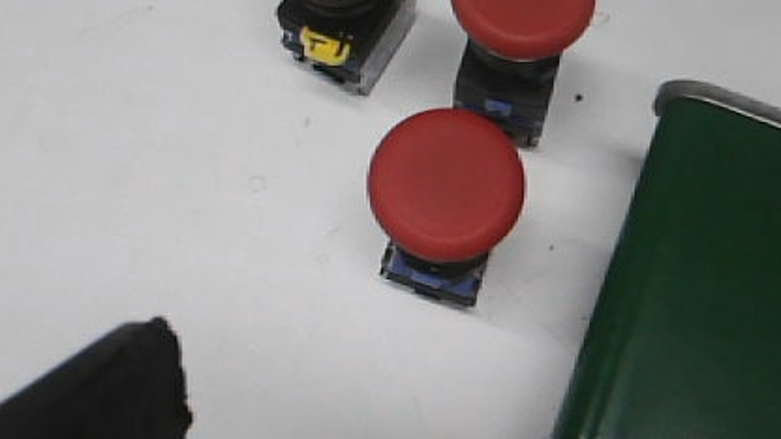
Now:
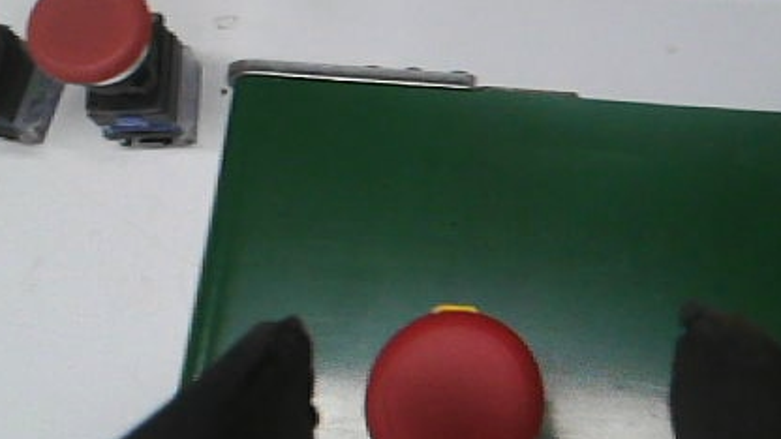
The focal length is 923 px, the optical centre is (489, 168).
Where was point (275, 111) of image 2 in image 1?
[721, 152]
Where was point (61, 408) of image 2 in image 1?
[318, 409]
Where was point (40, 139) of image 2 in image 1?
[366, 91]
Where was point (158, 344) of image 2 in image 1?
[443, 368]
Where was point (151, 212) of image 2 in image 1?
hidden
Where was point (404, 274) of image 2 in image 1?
out of view
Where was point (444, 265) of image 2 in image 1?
out of view
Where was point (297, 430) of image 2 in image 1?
on the gripper
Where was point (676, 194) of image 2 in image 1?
out of view
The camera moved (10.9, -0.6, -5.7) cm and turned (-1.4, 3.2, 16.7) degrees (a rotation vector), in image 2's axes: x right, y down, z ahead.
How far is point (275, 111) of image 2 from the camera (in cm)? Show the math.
Match in image 1: (721, 152)
Lens distortion: small
Without the rotation = (721, 152) rotated by (1.4, -3.2, -16.7) degrees = (651, 72)
Disparity in x = 651 - 275 = 376 px
Pixels from centre = 651 - 489 = 162 px
Depth = (focal length * move right - pixels from centre * move ahead) / disparity = (923 * 10.9 - 162 * (-5.7)) / 376 = (10060.7 - (-923.4)) / 376 = 10984.1 / 376 = 29.2 cm
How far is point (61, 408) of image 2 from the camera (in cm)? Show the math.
Match in image 1: (318, 409)
Lens distortion: small
Without the rotation = (318, 409) rotated by (1.4, -3.2, -16.7) degrees = (340, 434)
Disparity in x = 340 - 61 = 279 px
Pixels from centre = 340 - 489 = -149 px
Depth = (focal length * move right - pixels from centre * move ahead) / disparity = (923 * 10.9 - (-149) * (-5.7)) / 279 = (10060.7 - 849.3) / 279 = 9211.4 / 279 = 33.0 cm
